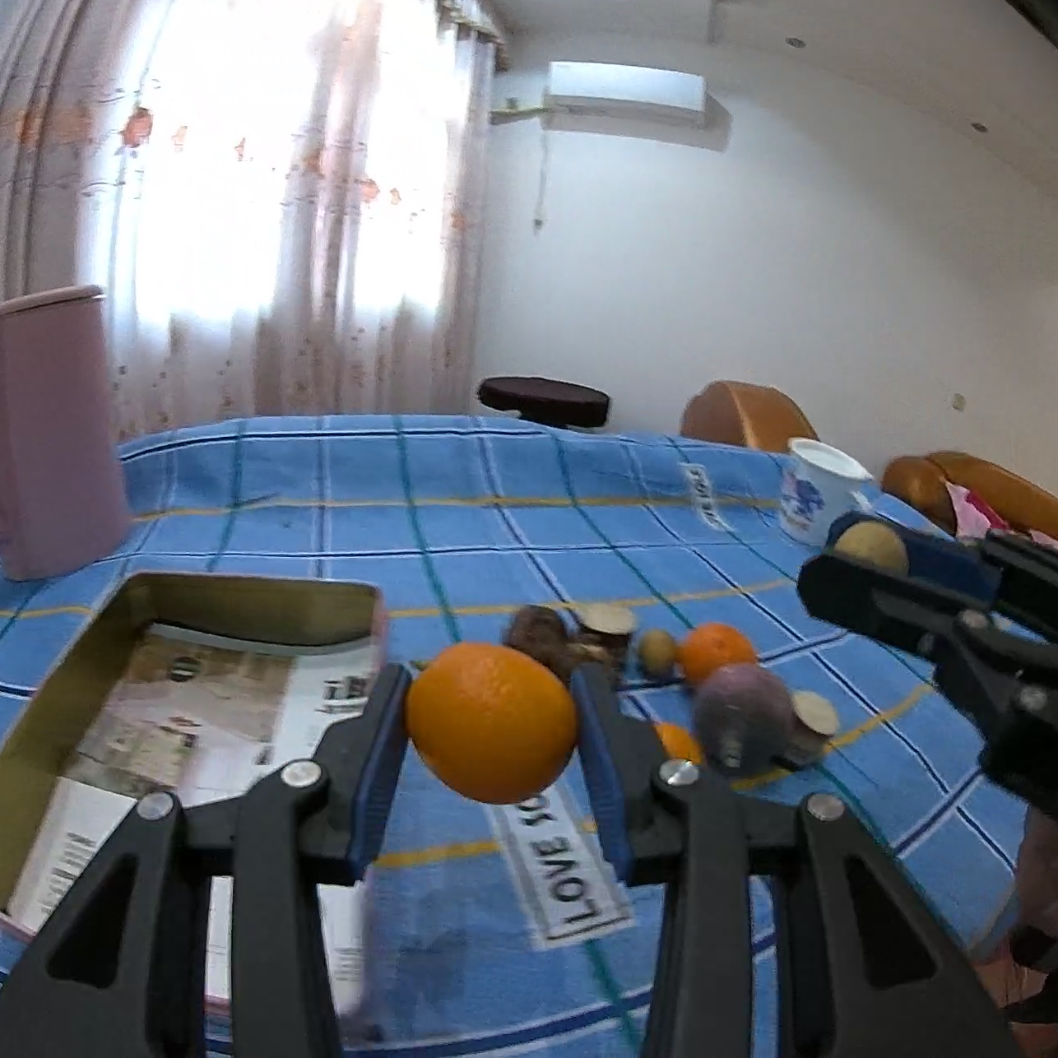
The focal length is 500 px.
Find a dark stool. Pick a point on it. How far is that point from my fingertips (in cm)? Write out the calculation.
Where the fingertips would meet: pixel (489, 682), depth ≈ 13.1 cm
Dark stool: pixel (548, 402), depth ≈ 206.8 cm
Forward = object depth − fingertip depth = 206.8 − 13.1 = 193.7 cm
Right of the fingertips ≈ 24.8 cm
Down from the fingertips ≈ -66.8 cm
Straight-line distance = √(forward² + right² + down²) = √(193.7² + 24.8² + (-66.8)²) = 206.4 cm
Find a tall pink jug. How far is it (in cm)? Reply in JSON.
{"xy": [59, 498], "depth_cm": 27.1}
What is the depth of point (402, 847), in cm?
16.6
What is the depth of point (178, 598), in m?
0.23
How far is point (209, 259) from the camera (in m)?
0.93
